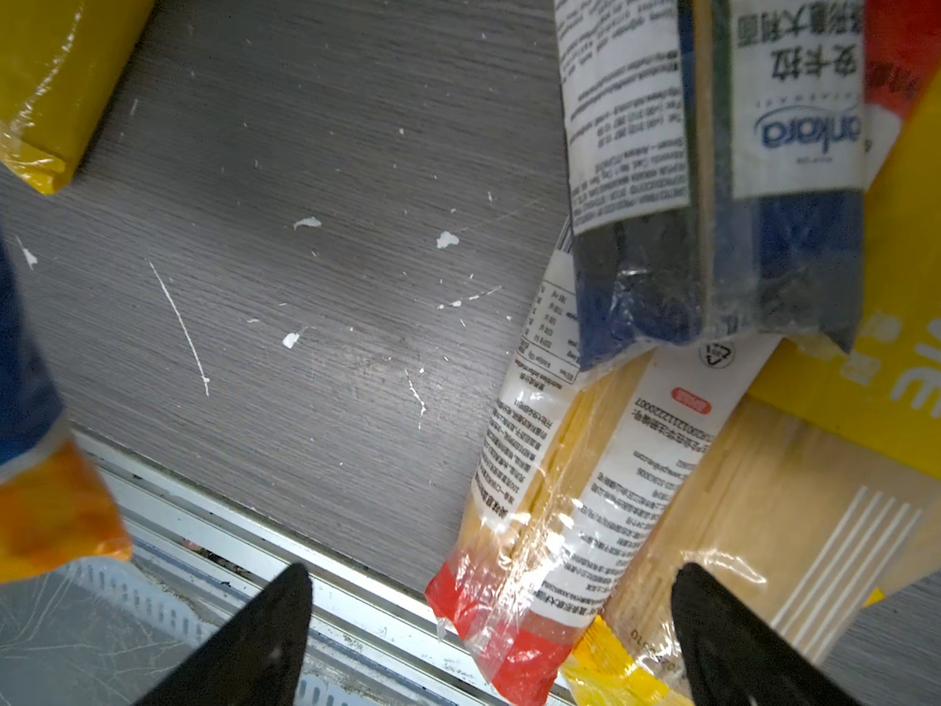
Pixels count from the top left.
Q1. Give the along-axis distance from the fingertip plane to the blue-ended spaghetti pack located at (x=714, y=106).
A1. Around 5.4cm

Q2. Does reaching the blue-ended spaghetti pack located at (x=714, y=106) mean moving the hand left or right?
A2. Right

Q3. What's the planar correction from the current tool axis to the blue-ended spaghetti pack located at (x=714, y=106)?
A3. Right 5.7cm, up 9.5cm

